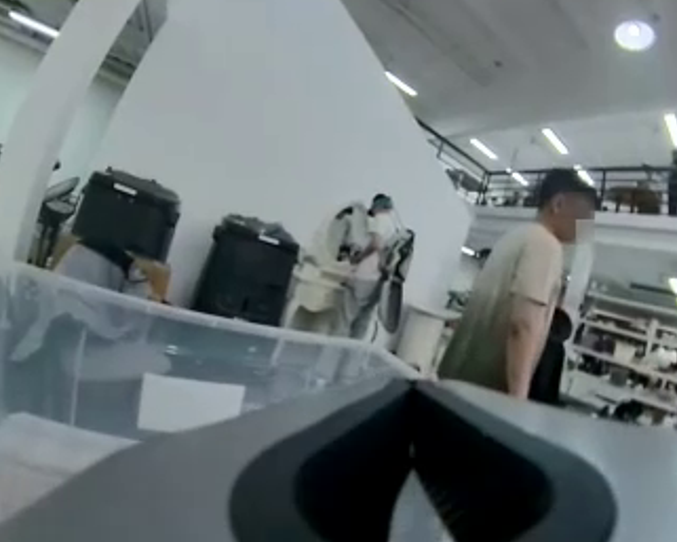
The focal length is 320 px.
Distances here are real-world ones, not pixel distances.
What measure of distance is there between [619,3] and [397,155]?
468.1 cm

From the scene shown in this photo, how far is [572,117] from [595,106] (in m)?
0.554

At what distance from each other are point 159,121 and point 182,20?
0.872m

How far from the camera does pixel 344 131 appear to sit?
2.899m

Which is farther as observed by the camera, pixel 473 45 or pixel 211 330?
pixel 473 45

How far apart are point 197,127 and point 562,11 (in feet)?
19.412

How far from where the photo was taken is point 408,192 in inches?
133.61

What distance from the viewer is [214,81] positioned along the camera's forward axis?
2296mm

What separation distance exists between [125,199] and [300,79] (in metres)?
1.833

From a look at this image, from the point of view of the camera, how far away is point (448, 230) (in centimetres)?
379.0

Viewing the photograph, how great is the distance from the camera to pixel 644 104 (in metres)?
3.574

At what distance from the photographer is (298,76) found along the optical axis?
2.567 meters

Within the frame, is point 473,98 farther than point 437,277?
Yes

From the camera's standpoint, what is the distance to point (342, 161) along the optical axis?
116.72 inches

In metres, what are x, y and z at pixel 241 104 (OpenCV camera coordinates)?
(-0.858, -1.358, 2.436)

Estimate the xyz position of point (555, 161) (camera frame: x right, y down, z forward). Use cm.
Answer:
(584.5, -289.0, 693.2)

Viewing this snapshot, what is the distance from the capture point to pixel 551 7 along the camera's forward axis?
11.226 feet

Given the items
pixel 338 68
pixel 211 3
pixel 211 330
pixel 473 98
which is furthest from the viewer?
pixel 473 98

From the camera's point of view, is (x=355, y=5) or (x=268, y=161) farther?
(x=355, y=5)

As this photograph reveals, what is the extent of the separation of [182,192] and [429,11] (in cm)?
579.4

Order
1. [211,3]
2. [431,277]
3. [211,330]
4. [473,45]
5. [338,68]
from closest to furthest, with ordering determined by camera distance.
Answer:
[211,330] → [211,3] → [338,68] → [431,277] → [473,45]

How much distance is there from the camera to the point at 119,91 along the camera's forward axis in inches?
148.12

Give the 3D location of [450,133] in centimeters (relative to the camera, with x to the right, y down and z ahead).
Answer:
(286.3, -358.8, 739.6)
